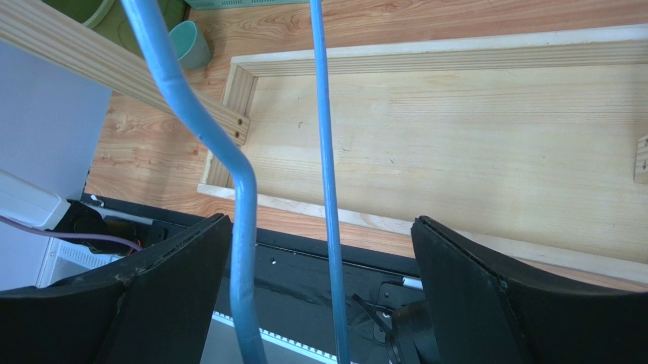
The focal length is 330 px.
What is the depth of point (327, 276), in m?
0.445
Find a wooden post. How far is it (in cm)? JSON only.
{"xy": [37, 28], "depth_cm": 29.7}
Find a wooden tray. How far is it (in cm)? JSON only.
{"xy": [491, 124], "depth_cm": 38.6}
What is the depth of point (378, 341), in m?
0.391
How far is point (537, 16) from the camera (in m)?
0.392
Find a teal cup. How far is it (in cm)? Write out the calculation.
Location: (192, 51)
Endpoints: (180, 23), (199, 67)
Span in pixels = √((199 − 180)² + (67 − 23)²) = 48 px
True span ≈ 9.1 cm
Distance from the camera = focal length × true span ÷ span in pixels = 330 × 9.1 ÷ 48 = 62.6 cm
